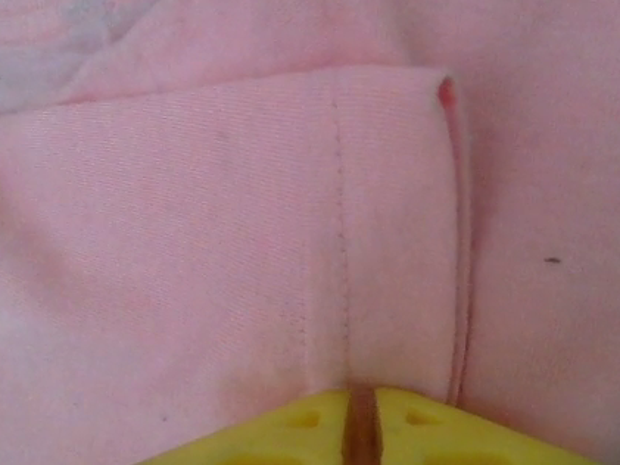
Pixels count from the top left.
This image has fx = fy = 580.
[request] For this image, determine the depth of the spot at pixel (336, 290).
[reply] 3.9 inches
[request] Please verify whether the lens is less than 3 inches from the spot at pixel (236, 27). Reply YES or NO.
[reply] NO
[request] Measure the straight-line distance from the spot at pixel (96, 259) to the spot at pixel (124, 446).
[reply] 1.5 inches
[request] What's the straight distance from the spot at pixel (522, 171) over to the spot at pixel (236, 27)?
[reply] 2.3 inches
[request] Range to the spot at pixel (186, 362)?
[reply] 4.6 inches
